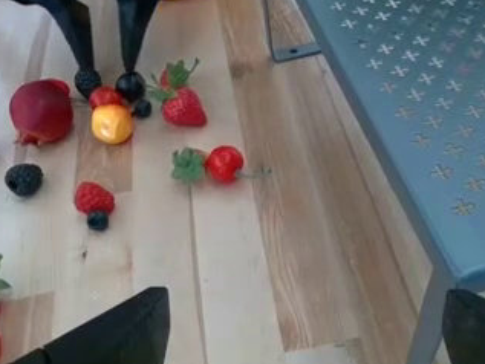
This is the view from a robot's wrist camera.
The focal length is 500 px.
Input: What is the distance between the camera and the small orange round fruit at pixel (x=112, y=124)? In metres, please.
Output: 0.381 m.
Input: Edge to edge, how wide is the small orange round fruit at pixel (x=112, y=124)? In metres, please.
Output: 0.030 m.
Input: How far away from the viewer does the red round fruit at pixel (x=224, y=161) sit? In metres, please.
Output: 0.347 m.
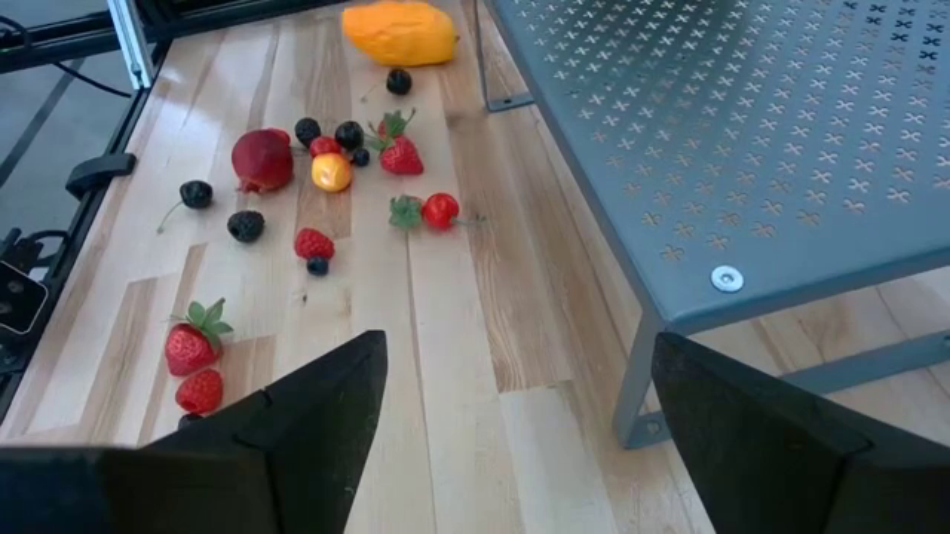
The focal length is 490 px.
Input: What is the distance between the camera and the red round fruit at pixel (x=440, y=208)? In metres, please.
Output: 0.347 m.
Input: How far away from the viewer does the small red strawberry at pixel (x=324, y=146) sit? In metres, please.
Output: 0.403 m.
